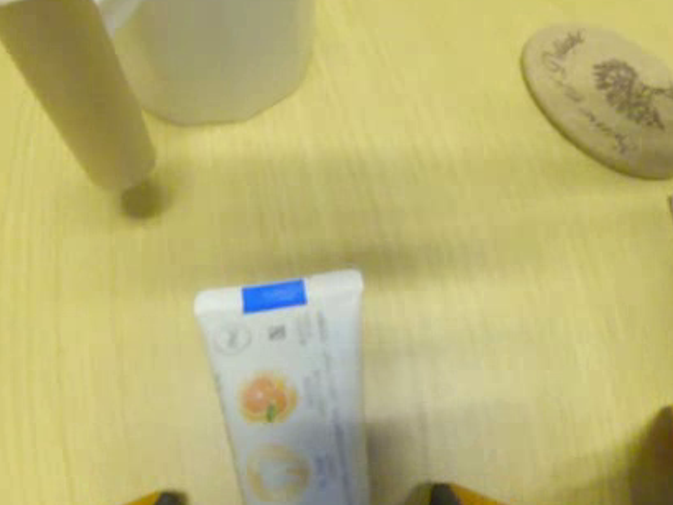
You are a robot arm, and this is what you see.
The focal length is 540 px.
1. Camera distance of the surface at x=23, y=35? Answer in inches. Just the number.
3.3
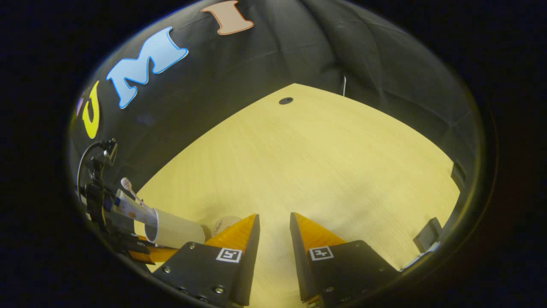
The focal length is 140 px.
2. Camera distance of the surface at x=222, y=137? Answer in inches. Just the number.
18.1
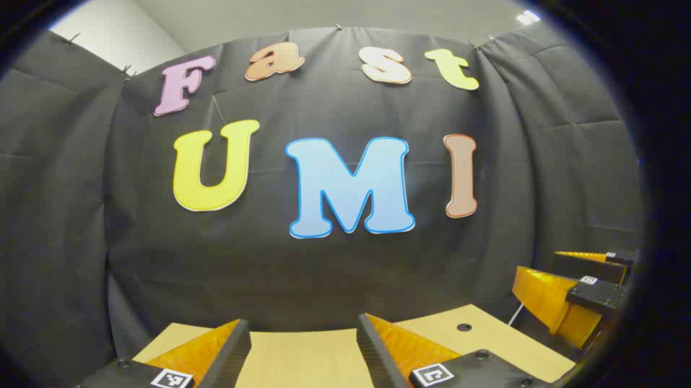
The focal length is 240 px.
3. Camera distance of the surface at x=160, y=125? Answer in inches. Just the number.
25.0
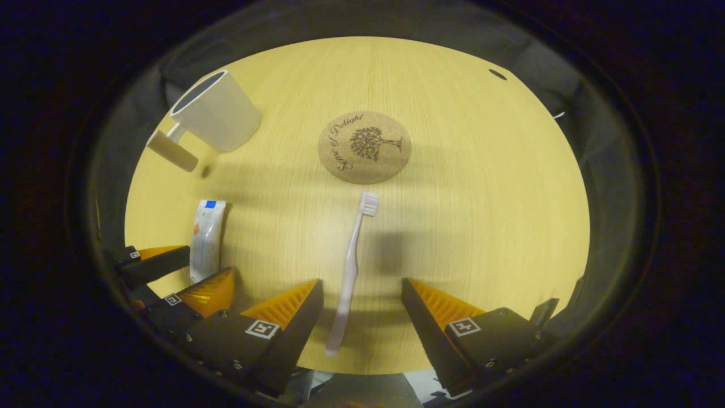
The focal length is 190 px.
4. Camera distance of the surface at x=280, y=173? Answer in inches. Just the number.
7.3
